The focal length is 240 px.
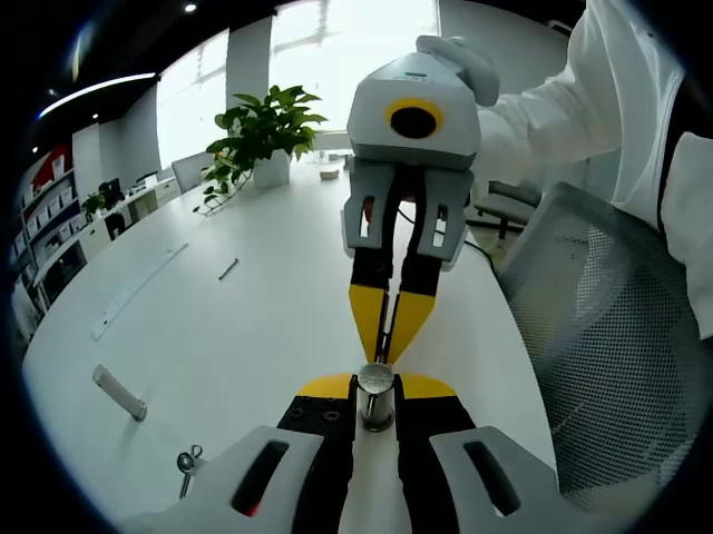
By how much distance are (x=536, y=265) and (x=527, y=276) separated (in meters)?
0.019

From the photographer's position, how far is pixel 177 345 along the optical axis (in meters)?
0.186

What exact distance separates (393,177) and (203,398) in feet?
0.771

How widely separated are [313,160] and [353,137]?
4.066 feet

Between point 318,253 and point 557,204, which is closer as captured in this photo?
point 557,204

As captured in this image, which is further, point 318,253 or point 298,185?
point 298,185

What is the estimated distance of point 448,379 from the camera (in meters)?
0.175

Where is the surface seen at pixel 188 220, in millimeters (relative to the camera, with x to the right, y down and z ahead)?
(-517, -142, 506)

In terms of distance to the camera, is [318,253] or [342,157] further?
[342,157]

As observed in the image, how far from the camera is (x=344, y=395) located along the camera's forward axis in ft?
0.294

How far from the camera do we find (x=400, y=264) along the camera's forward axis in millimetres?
318

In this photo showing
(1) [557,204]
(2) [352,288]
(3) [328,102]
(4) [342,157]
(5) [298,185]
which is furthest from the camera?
(3) [328,102]

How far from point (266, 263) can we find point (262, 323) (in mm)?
123

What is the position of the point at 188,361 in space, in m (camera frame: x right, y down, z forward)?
(-0.187, 0.092, 0.173)

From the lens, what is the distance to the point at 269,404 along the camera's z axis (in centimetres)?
15.3

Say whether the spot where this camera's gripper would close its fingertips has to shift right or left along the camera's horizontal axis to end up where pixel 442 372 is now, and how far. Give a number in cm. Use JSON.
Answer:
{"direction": "right", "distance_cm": 5.7}

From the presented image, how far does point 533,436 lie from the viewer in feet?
0.388

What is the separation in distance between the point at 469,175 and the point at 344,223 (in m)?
0.087

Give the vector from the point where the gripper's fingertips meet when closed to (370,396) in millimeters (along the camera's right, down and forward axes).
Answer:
(-4, 9, -1)

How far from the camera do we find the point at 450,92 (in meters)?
0.080

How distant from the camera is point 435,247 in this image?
0.133 metres

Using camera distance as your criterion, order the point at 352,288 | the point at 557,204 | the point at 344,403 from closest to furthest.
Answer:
the point at 344,403
the point at 352,288
the point at 557,204

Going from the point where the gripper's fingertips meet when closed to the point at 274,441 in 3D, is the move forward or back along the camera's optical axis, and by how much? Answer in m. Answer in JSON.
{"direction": "back", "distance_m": 0.064}

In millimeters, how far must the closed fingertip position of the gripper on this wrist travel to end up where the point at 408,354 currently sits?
91

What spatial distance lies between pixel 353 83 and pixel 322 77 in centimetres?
33.8

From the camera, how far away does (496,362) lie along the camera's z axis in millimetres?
185

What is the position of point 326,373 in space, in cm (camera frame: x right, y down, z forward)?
(-3.8, 8.6, 18.3)
